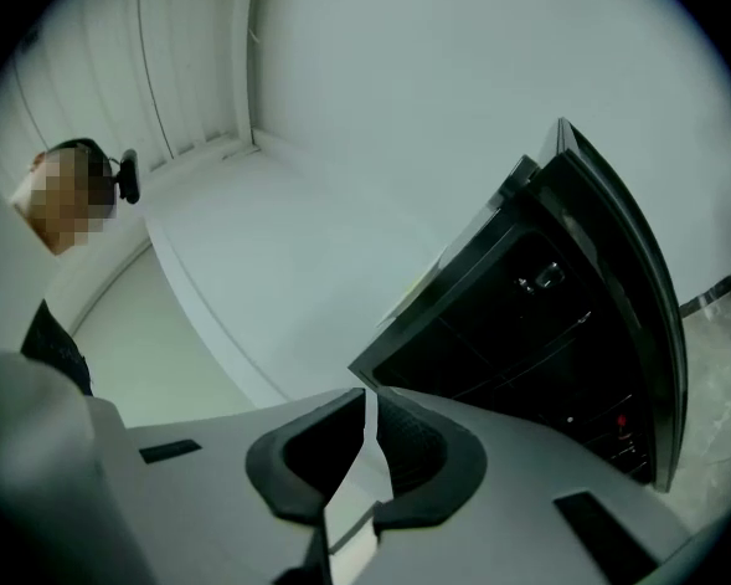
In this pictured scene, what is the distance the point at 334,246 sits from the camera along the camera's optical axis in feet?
3.196

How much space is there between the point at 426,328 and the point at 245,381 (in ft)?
2.373

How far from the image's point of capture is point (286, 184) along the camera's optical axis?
1.131 m

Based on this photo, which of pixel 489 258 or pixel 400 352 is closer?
pixel 489 258

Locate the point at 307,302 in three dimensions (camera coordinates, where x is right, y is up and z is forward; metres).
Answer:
(-0.259, -0.044, 0.816)

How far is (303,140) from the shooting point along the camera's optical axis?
99.6cm

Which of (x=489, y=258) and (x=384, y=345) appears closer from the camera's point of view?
(x=489, y=258)

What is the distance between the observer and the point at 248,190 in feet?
3.450

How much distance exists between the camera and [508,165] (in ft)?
1.646

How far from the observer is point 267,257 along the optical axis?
2.852 feet

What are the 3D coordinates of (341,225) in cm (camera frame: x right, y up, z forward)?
(-13.7, 38.7, 104.9)

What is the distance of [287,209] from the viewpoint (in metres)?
1.032

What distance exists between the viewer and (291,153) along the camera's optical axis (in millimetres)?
1112

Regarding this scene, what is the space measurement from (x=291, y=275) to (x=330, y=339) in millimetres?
359

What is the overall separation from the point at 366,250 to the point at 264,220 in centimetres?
60.7

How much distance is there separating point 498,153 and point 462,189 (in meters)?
0.204

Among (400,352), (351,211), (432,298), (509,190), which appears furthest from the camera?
(351,211)
